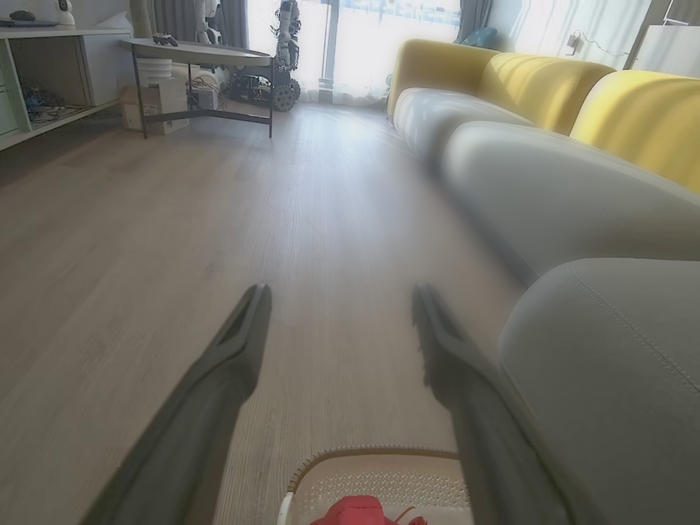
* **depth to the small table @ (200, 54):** 1.83 m
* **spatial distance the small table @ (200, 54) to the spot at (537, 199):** 1.80 m
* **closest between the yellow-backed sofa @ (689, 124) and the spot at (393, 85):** the yellow-backed sofa @ (689, 124)
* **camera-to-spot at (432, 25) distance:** 3.48 m
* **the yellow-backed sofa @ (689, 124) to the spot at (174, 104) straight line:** 2.39 m
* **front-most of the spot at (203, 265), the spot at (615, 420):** the spot at (615, 420)
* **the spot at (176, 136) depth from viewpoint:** 2.05 m
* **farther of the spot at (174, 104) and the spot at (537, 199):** the spot at (174, 104)
